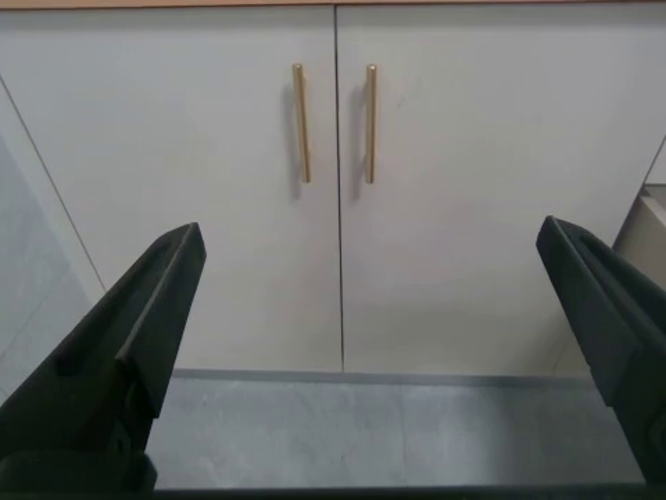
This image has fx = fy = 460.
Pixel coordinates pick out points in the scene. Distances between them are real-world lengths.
[request] What is the distance between point x=33, y=168 and point x=185, y=361, measured point to point?
[reply] 42.9 cm
[request] What is the distance between point x=540, y=161 and point x=322, y=247, measured point to point?
[reply] 31.7 cm
[request] What is the distance between point x=117, y=264 and point x=577, y=67, measured point to point?
[reply] 68.5 cm
[request] Is it point x=117, y=264 or point x=486, y=436 that's closer to the camera?
[reply] point x=117, y=264
[request] Range to point x=577, y=67?
[reply] 48.5 cm
[request] Is point x=33, y=168 or point x=185, y=361 the nearer one?
[reply] point x=33, y=168
[request] Could you estimate how far point x=540, y=161 is from the camera?
[reply] 56.3 cm
